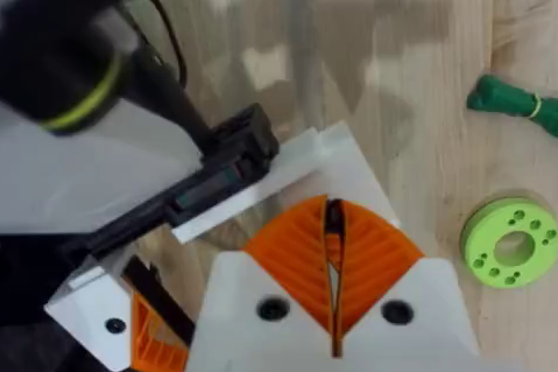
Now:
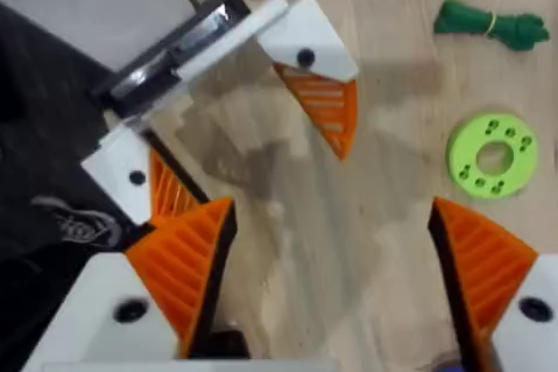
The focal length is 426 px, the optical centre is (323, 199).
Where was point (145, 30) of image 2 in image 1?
[131, 190]
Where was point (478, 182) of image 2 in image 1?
[492, 271]
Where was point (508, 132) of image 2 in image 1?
[533, 224]
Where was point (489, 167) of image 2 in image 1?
[506, 255]
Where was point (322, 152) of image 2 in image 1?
hidden
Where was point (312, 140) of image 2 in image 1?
hidden
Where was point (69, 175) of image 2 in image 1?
hidden
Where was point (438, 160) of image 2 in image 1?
[452, 242]
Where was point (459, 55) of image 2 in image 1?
[491, 134]
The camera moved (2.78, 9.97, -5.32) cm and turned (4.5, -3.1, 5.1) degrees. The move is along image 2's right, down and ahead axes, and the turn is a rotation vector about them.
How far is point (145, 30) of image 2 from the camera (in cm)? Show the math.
Match in image 1: (131, 190)
Lens distortion: small
With the camera's turn undone = (131, 190) rotated by (-4.5, 3.1, -5.1) degrees = (159, 239)
Shift in y = 239 - 30 = 209 px
Pixels from centre = 239 - 199 = 40 px
Depth = (focal length * move down - pixels from centre * move ahead) / shift = (426 * 9.97 - 40 * (-5.32)) / 209 = (4247.22 - (-212.8)) / 209 = 4460.02 / 209 = 21.3 cm
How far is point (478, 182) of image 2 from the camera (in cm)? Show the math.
Match in image 1: (492, 271)
Lens distortion: small
With the camera's turn undone = (492, 271) rotated by (-4.5, 3.1, -5.1) degrees = (530, 291)
Shift in y = 291 - 182 = 109 px
Pixels from centre = 291 - 199 = 92 px
Depth = (focal length * move down - pixels from centre * move ahead) / shift = (426 * 9.97 - 92 * (-5.32)) / 109 = (4247.22 - (-489.44)) / 109 = 4736.66 / 109 = 43.5 cm
